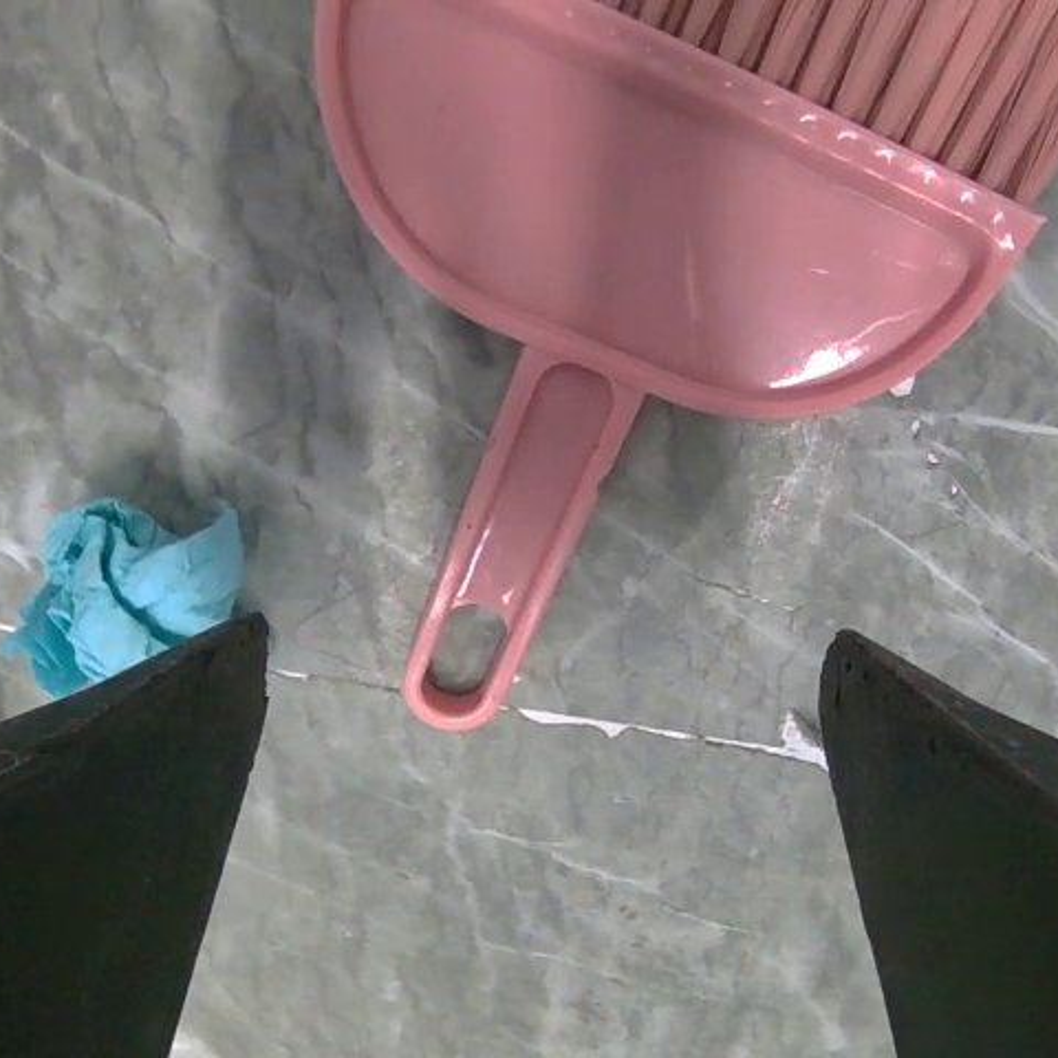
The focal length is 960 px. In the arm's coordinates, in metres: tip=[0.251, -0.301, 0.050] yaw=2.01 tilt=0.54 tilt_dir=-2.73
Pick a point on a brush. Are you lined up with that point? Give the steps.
Brush: at (970, 93)
Going straight down, the gripper lands at: (545, 557)
Offset right in the image ≈ 0.069 m
Offset up in the image ≈ 0.084 m
Image right, in the arm's axes = (cos(yaw), sin(yaw)) = (cos(2.01), sin(2.01)) = (-0.425, 0.905)
Image up, in the arm's axes = (-sin(yaw), cos(yaw)) = (-0.905, -0.425)
Move = offset right × image right + offset up × image up = 0.069 × (-0.425, 0.905) + 0.084 × (-0.905, -0.425) = (-0.105, 0.027) m
Goal = tip + move = (0.251, -0.301) + (-0.105, 0.027) = (0.146, -0.274) m
Length of the move = √((-0.105)² + 0.027²) = 0.108 m
Lined up (within 0.02 m)? 0.108 ≥ 0.02, so no
